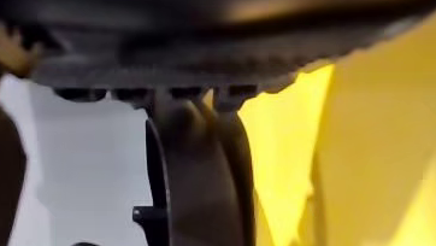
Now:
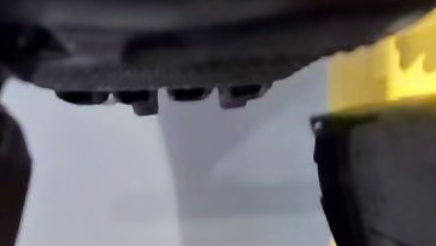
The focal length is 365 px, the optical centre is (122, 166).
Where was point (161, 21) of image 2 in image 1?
on the gripper
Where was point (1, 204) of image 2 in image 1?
on the gripper
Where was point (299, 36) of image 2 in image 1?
on the gripper
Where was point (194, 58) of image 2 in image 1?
on the gripper
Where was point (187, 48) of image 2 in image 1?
on the gripper
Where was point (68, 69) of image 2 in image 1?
on the gripper
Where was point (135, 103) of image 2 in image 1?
on the gripper
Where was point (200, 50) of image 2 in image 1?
on the gripper
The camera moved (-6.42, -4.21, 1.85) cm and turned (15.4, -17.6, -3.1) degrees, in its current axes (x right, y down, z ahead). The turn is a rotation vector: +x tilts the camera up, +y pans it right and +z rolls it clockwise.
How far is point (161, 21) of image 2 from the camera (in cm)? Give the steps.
In image 1: it moves with the camera, so can't triangulate
Estimated depth ≈ 5.1 cm
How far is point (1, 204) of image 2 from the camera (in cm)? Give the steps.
In image 1: it moves with the camera, so can't triangulate
Estimated depth ≈ 5.9 cm
